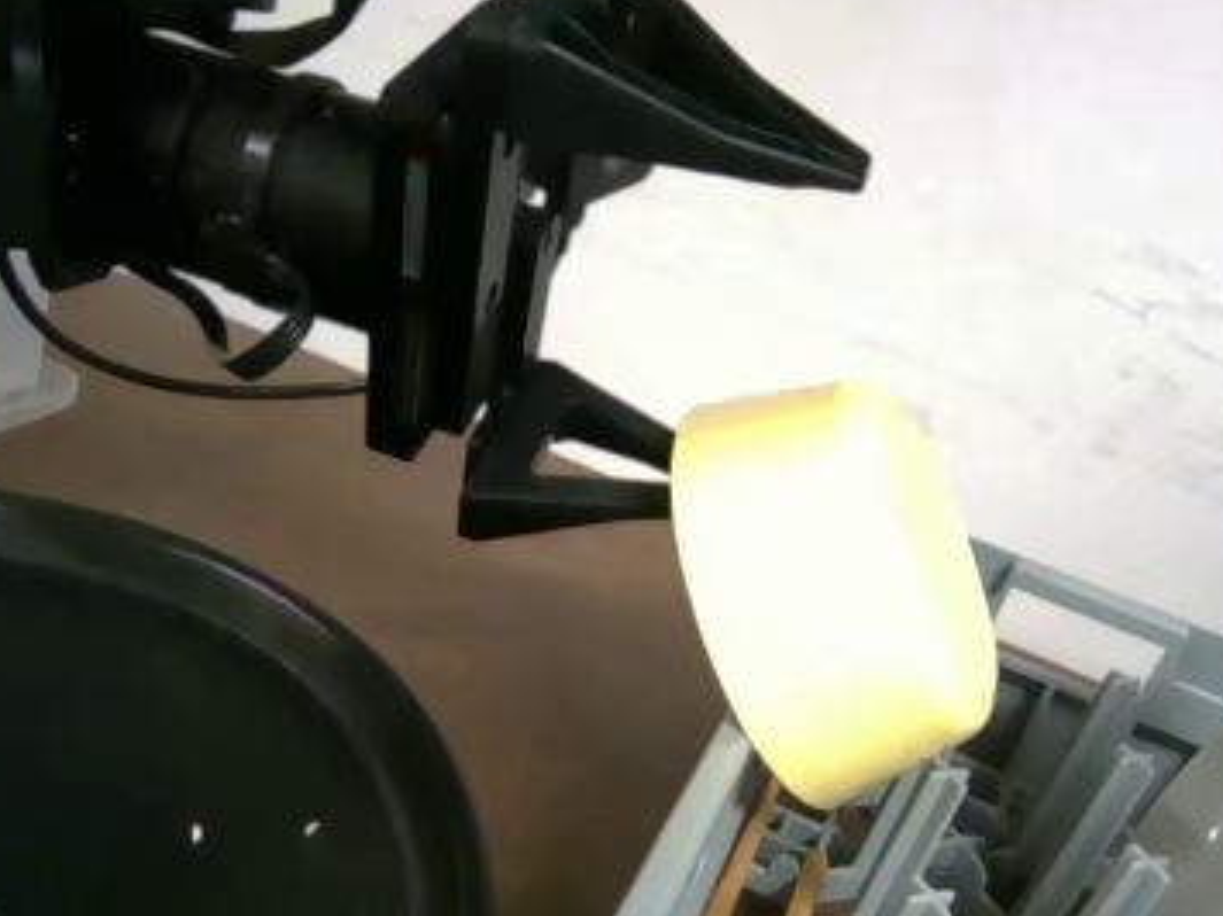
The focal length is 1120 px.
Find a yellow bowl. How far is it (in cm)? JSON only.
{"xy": [838, 597], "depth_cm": 23.1}
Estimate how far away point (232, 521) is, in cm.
51.1
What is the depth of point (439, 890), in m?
0.332
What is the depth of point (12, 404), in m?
0.530
